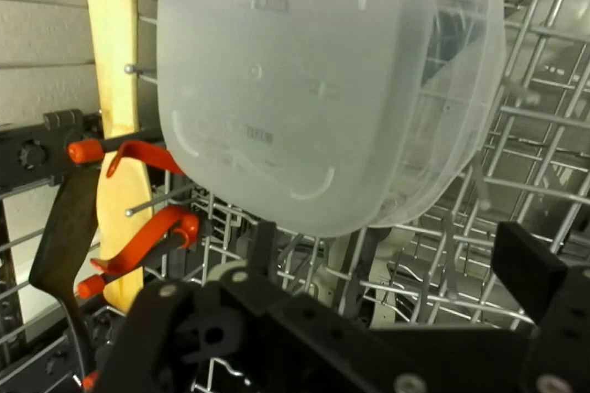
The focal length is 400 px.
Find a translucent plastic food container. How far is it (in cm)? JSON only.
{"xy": [276, 109], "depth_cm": 17.5}
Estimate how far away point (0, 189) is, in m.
0.284
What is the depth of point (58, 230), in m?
0.306
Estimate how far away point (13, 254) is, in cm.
31.9
